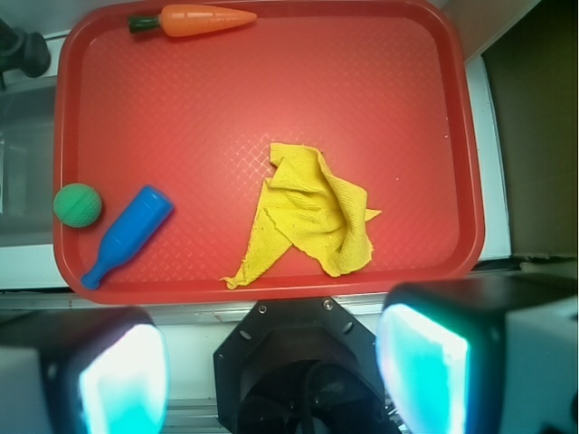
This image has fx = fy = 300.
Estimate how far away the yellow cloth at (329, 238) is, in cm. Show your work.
Physical size ≈ 11.2 cm
Endpoints: (256, 213), (371, 253)
Size in pixels = √((371 − 256)² + (253 − 213)²) = 122 px
Depth = focal length × physical size ÷ size in pixels = 300 × 11.2 ÷ 122 = 27.5 cm
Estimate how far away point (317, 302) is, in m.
0.270
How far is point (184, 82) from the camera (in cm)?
29.4
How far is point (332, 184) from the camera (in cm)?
24.8
